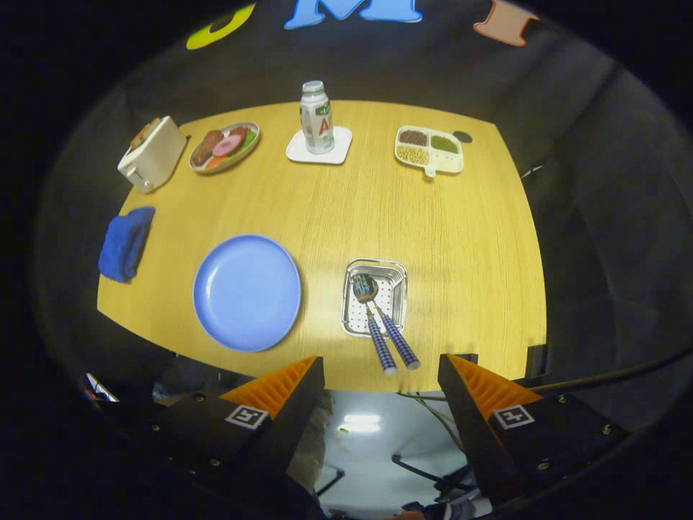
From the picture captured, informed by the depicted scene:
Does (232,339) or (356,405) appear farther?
(356,405)

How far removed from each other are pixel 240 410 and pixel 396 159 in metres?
0.510

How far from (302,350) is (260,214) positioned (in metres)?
0.284

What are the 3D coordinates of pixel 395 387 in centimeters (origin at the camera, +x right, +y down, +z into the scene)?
(7.1, 23.3, 32.0)

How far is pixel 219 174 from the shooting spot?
0.464 meters

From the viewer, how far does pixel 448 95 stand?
0.452m

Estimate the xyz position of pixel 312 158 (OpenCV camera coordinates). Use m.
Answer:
(-0.079, -0.243, 0.453)

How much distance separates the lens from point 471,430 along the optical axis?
0.061 metres

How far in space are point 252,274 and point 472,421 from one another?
1.250ft

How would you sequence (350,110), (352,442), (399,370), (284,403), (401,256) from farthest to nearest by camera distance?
(352,442) > (350,110) > (401,256) > (399,370) > (284,403)

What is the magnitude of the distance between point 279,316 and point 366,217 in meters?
0.238

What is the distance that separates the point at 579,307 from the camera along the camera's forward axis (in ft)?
1.167

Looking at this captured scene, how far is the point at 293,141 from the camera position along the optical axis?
475mm

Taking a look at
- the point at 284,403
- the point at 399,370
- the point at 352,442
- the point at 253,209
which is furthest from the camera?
the point at 352,442

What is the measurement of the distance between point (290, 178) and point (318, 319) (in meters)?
0.312

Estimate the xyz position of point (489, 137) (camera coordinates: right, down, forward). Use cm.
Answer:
(36.1, -39.0, 46.9)

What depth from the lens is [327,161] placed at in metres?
0.446

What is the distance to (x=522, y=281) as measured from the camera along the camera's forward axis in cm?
35.6

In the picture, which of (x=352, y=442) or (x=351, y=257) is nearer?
(x=351, y=257)

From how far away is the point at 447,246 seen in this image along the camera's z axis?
0.383 metres

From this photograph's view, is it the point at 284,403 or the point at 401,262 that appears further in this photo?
the point at 401,262

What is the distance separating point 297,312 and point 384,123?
52.0cm

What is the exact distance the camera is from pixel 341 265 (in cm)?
38.4
